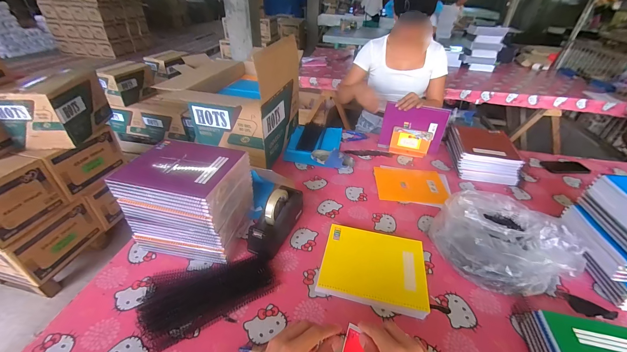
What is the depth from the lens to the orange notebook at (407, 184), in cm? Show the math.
Edges: (375, 181), (449, 190)
Physical size across the line of sight ≈ 27.4 cm
Size in the image = √((449 − 375)² + (190 − 181)²) = 75 px
Focal length ≈ 260 px
Distance from the camera = focal length × physical size ÷ size in the image = 260 × 27.4 ÷ 75 = 95.0 cm
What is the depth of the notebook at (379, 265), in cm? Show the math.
Edges: (320, 266), (428, 293)
Physical size across the line of sight ≈ 28.5 cm
Size in the image = √((428 − 320)² + (293 − 266)²) = 111 px
Distance from the camera = focal length × physical size ÷ size in the image = 260 × 28.5 ÷ 111 = 66.8 cm
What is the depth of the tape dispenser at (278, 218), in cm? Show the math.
Edges: (295, 189), (254, 254)
Physical size across the line of sight ≈ 21.6 cm
Size in the image = √((295 − 254)² + (254 − 189)²) = 77 px
Distance from the camera = focal length × physical size ÷ size in the image = 260 × 21.6 ÷ 77 = 72.9 cm
